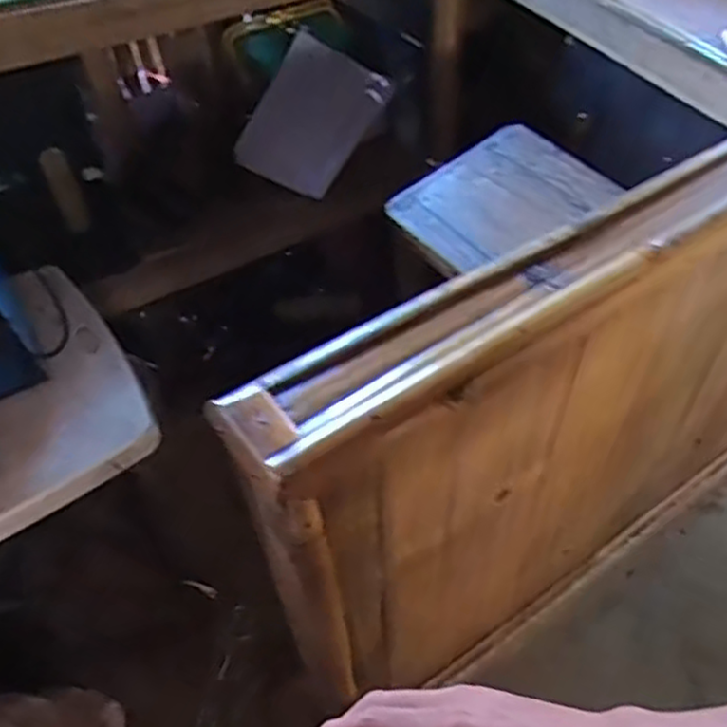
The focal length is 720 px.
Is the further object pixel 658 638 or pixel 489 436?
pixel 658 638

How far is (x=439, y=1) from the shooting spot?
1.492 m

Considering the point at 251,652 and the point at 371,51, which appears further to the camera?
the point at 371,51

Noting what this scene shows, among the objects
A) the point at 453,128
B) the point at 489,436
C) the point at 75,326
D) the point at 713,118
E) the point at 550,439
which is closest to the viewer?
the point at 489,436

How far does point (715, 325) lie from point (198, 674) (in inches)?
44.78

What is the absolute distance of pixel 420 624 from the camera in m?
1.115

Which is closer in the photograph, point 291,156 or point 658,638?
point 658,638

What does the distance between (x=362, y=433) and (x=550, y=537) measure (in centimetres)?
81.4

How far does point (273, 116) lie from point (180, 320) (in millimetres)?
614

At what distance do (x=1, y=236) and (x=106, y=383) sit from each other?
322 mm

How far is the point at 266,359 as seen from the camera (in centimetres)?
215.0

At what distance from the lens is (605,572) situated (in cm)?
142.5

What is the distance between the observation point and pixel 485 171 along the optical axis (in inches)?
49.56

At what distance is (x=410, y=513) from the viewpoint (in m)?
0.783

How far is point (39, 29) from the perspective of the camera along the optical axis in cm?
155.3

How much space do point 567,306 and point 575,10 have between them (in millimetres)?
744

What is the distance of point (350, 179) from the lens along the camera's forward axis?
67.86 inches

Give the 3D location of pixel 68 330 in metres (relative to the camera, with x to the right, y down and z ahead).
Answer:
(-0.448, -0.045, 1.208)

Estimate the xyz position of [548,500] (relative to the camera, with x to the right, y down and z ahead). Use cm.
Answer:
(28.8, 21.4, 107.4)

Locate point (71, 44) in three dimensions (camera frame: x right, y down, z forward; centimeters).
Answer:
(-56.3, -62.4, 159.7)

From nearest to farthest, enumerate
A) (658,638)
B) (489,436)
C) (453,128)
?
1. (489,436)
2. (658,638)
3. (453,128)

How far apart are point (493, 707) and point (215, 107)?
1748 mm

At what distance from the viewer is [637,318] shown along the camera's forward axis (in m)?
0.819
